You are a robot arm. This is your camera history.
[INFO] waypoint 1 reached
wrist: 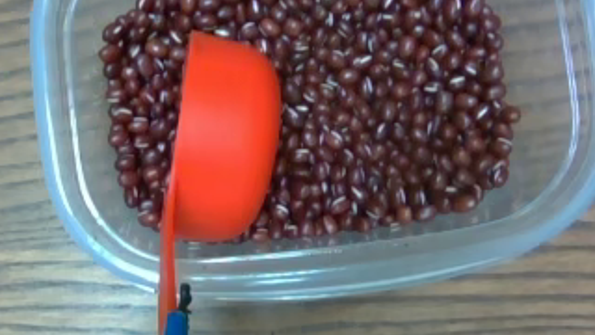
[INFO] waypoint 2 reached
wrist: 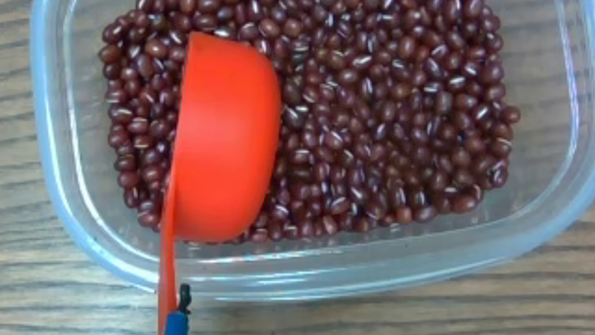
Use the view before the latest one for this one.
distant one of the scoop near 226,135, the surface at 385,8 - The surface at 385,8
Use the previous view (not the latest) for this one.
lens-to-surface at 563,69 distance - 18.8 cm
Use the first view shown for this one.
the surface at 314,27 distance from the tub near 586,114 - 9.1 cm
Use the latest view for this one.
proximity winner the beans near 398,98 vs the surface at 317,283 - The surface at 317,283
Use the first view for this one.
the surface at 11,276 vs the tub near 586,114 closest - The tub near 586,114
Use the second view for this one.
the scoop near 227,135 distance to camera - 16.2 cm
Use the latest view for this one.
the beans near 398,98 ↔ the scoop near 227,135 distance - 8.0 cm
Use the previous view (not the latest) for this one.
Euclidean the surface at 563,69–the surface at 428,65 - 4.6 cm
